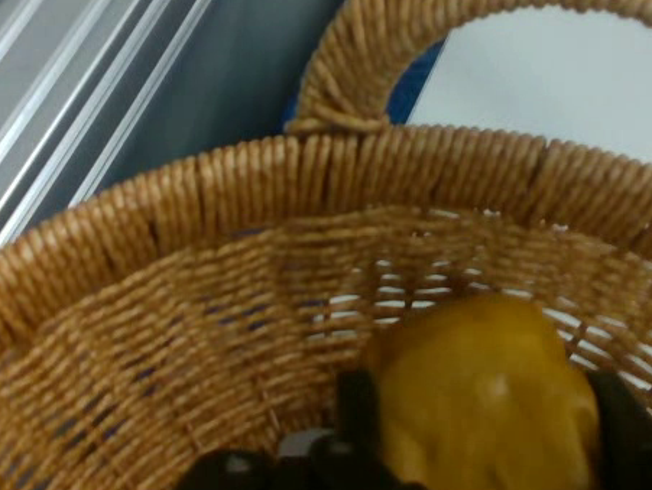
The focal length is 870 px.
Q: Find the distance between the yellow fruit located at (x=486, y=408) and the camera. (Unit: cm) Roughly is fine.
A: About 16 centimetres
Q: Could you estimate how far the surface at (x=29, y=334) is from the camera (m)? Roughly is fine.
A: About 0.19 metres
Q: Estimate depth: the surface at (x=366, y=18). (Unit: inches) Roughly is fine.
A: About 7 inches
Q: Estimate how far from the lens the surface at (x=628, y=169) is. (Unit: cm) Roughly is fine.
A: About 18 centimetres
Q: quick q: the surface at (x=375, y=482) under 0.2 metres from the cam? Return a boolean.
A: True
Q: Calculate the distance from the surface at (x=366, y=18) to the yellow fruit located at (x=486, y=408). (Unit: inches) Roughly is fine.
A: About 3 inches
